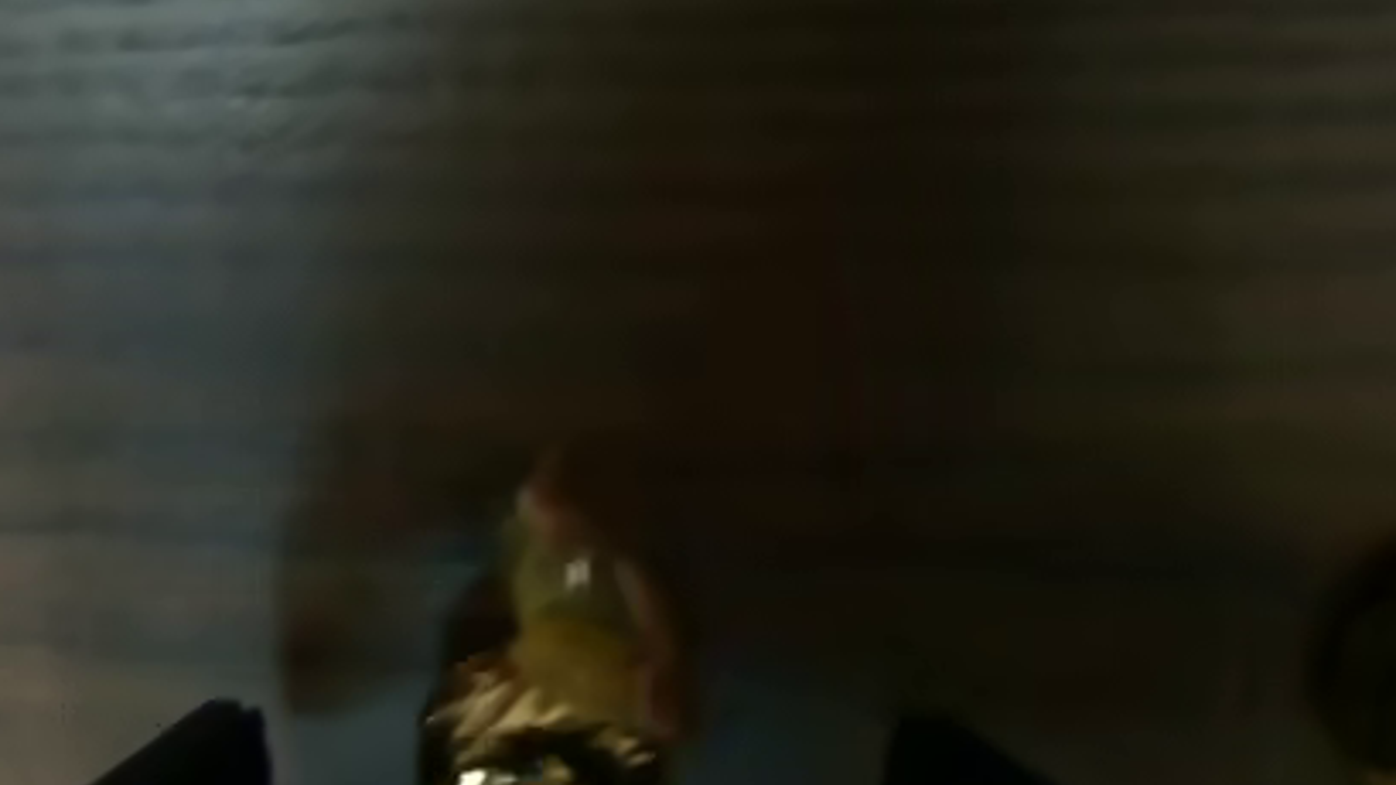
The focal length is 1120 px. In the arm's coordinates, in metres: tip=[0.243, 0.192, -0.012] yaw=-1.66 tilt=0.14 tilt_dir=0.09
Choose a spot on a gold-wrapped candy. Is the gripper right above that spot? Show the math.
Gold-wrapped candy: pixel (544, 735)
Spot straight below the gripper: (595, 712)
Error right in the image ≈ -0.004 m
Error up in the image ≈ 0.002 m
Image right, in the arm's axes = (cos(yaw), sin(yaw)) = (cos(-1.66), sin(-1.66)) = (-0.089, -0.996)
Image up, in the arm's axes = (-sin(yaw), cos(yaw)) = (0.996, -0.089)
Move = error right × image right + error up × image up = -0.004 × (-0.089, -0.996) + 0.002 × (0.996, -0.089) = (0.002, 0.004) m
Goal = tip + move = (0.243, 0.192) + (0.002, 0.004) = (0.245, 0.196) m
Length of the move = √(0.002² + 0.004²) = 0.004 m
Lined up (within 0.02 m)? 0.004 < 0.02, so yes
